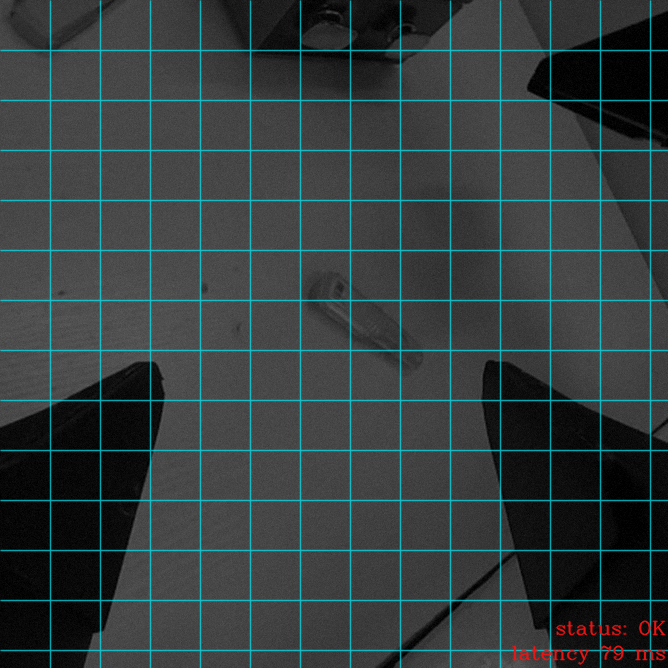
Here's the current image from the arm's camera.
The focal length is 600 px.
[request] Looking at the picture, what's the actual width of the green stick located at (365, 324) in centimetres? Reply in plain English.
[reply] 2.5 cm wide.
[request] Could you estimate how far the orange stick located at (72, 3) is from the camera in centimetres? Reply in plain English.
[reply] Depth: 30.7 cm.
